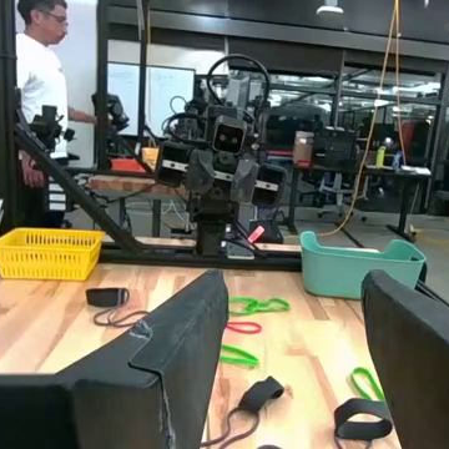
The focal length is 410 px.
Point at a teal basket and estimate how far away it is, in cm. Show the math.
Location: (337, 267)
Edges: (302, 262), (419, 273)
Size in the image = sqrt((419 - 302)**2 + (273 - 262)**2) = 118 px
Actual size ~ 18.5 cm
Distance from the camera = focal length * actual size / size in the image = 410 * 18.5 / 118 = 64.3 cm
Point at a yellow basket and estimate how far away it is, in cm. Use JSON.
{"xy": [35, 253], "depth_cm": 62.0}
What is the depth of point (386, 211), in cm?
451.1
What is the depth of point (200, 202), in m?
0.717
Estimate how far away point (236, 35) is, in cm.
343.1
